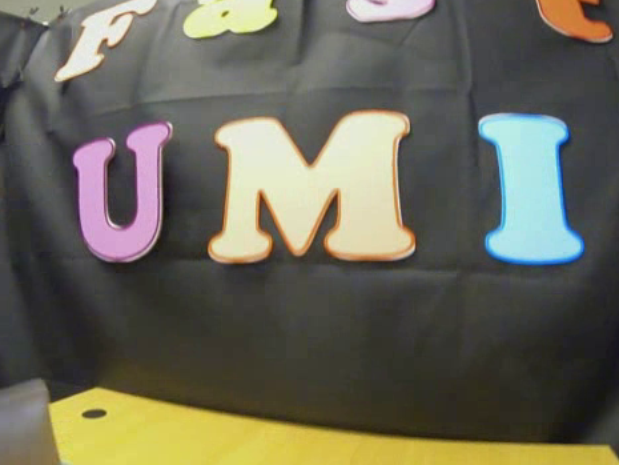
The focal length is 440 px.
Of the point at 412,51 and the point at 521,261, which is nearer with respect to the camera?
the point at 521,261

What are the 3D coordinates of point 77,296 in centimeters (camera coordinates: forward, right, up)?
(86.2, -53.1, -13.4)

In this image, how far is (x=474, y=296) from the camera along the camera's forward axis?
2.178 feet

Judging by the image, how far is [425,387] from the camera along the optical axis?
66.7cm

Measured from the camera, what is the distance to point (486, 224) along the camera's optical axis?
679 millimetres

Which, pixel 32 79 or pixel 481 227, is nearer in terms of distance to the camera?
pixel 481 227

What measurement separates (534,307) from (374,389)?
0.33 meters

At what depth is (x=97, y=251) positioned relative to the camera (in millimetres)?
847

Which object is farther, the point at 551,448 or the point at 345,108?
the point at 345,108

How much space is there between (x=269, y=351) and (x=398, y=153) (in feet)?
1.55

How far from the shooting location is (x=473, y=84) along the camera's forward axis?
737 mm

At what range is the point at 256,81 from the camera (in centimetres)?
83.3

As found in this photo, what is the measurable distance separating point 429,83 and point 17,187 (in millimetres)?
1030

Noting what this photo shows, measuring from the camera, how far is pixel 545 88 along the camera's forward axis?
0.69 m

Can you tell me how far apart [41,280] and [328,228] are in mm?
714

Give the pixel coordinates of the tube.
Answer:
(9, 447)

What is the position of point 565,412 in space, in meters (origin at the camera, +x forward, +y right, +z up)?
(0.591, 0.461, -0.334)

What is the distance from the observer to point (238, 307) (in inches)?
30.59
